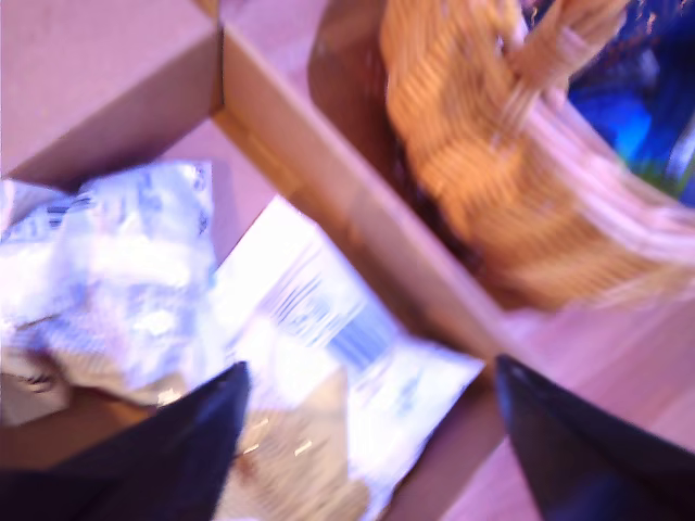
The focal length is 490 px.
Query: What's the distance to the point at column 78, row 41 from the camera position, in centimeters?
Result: Approx. 18.1cm.
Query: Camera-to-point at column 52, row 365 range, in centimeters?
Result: Approx. 20.0cm.
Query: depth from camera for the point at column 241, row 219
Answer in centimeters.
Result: Approx. 25.0cm.
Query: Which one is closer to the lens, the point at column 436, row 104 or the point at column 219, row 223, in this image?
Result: The point at column 436, row 104.
